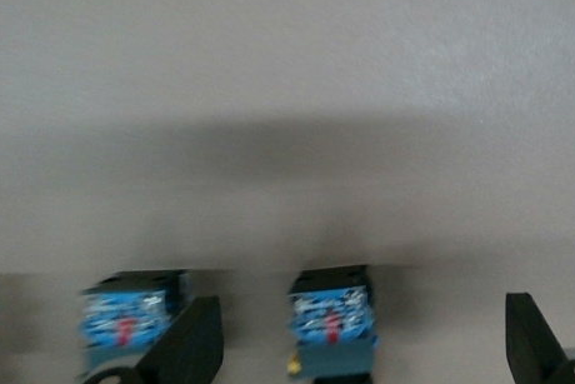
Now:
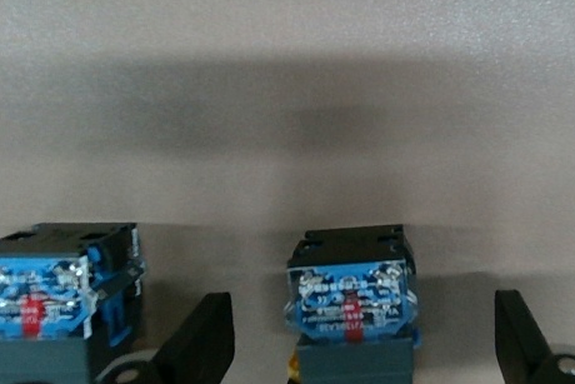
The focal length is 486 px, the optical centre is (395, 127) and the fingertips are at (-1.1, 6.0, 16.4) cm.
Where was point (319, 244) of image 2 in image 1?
[308, 279]
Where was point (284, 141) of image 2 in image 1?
[293, 191]
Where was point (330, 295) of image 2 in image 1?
[316, 311]
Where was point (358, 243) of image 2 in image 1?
[334, 277]
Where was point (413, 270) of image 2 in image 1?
[370, 293]
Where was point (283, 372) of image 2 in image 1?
[288, 365]
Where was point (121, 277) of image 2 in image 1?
[178, 305]
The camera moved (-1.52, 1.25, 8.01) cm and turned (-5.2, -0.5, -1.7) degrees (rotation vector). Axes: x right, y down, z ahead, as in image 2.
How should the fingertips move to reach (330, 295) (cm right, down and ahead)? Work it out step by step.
Match in image 1: (316, 311)
Lens distortion: small
Without the rotation = (316, 311) rotated by (5.2, 0.5, 1.7) degrees = (318, 260)
Parallax in y = 260 - 295 = -35 px
Pixels from centre = 260 - 127 = 133 px
Depth = (focal length * move down - pixels from centre * move ahead) / parallax = (486 * 1.25 - 133 * 8.01) / (-35) = (607.5 - 1065.33) / (-35) = -457.83 / (-35) = 13.1 cm
Right of the camera = (x - centre x) * depth / focal length = (330 - 395) * 13.1 / 486 = -1.8 cm
Down from the camera = (y - centre y) * depth / focal length = (295 - 127) * 13.1 / 486 = 4.5 cm
Offset = (right, down, depth) - fingertips = (-1.8, 4.5, 13.1) - (-1.1, 6.0, 16.4) = (-0.7, -1.5, -3.3) cm
Would closing now pinch that exact spot? maybe
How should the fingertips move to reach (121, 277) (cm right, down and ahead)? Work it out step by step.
Match in image 1: (178, 305)
Lens distortion: small
Without the rotation = (178, 305) rotated by (5.2, 0.5, 1.7) degrees = (185, 250)
Parallax in x = 185 - 121 = 64 px
Pixels from centre = 185 - 395 = -210 px
Depth = (focal length * move right - pixels from centre * move ahead) / parallax = (486 * (-1.52) - (-210) * 8.01) / 64 = (-738.72 - (-1682.1)) / 64 = 943.38 / 64 = 14.7 cm
Right of the camera = (x - centre x) * depth / focal length = (121 - 395) * 14.7 / 486 = -8.3 cm
Down from the camera = (y - centre y) * depth / focal length = (277 - 127) * 14.7 / 486 = 4.5 cm
Offset = (right, down, depth) - fingertips = (-8.3, 4.5, 14.7) - (-1.1, 6.0, 16.4) = (-7.2, -1.5, -1.7) cm
Would closing now pinch that exact spot? no
